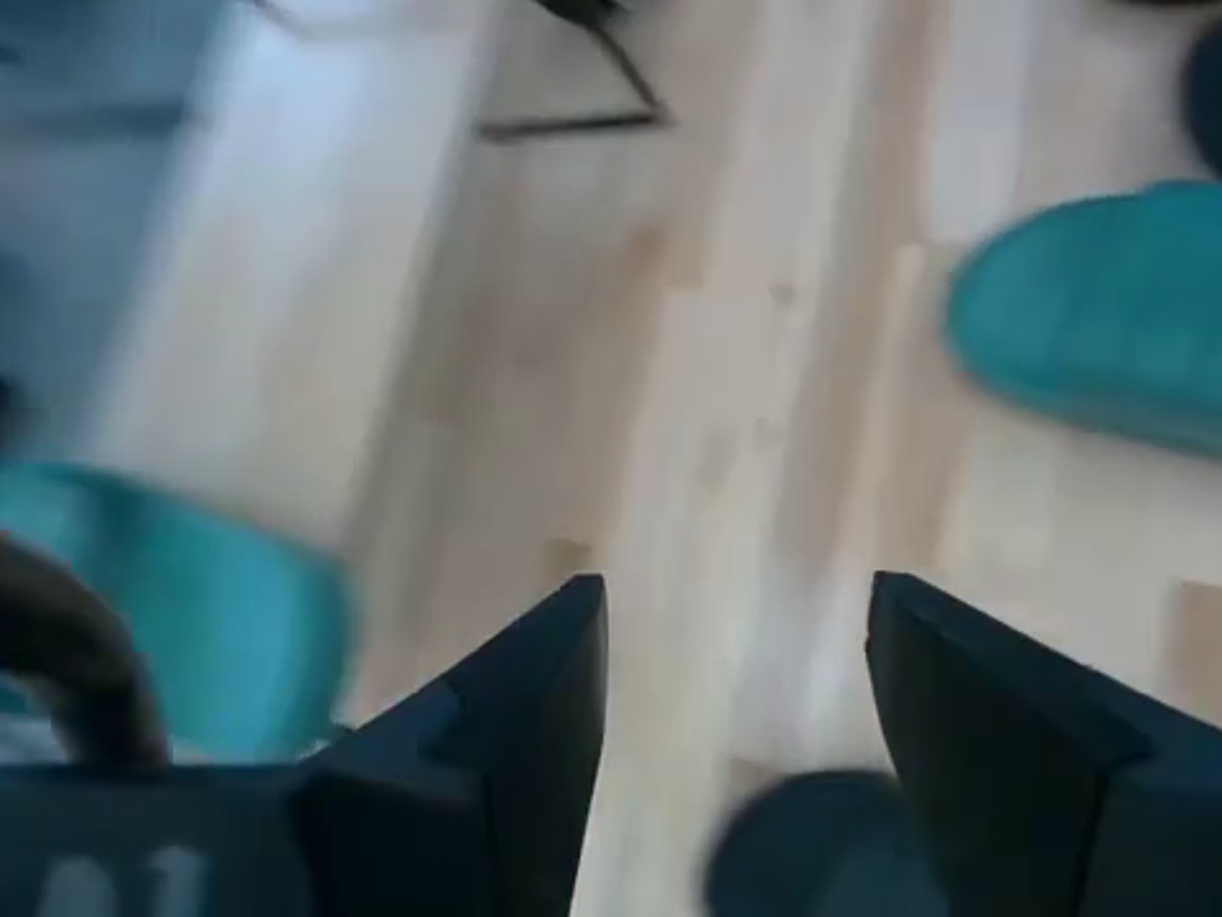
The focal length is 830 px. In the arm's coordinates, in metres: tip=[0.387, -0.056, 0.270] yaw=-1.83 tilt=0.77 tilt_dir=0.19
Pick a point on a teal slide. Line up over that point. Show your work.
Teal slide: at (1213, 319)
Spot straight below the gripper: (948, 707)
Gap right in the picture ≈ 0.111 m
Gap up in the picture ≈ 0.126 m
Picture right, in the arm's axes = (cos(yaw), sin(yaw)) = (cos(-1.83), sin(-1.83)) = (-0.256, -0.967)
Picture up, in the arm's axes = (-sin(yaw), cos(yaw)) = (0.967, -0.256)
Move = gap right × picture right + gap up × picture up = 0.111 × (-0.256, -0.967) + 0.126 × (0.967, -0.256) = (0.093, -0.140) m
New position = tip + move = (0.387, -0.056) + (0.093, -0.140) = (0.480, -0.196) m
Distance to move = √(0.093² + (-0.140)²) = 0.168 m
Lined up already (within 0.02 m)? 0.168 ≥ 0.02, so no
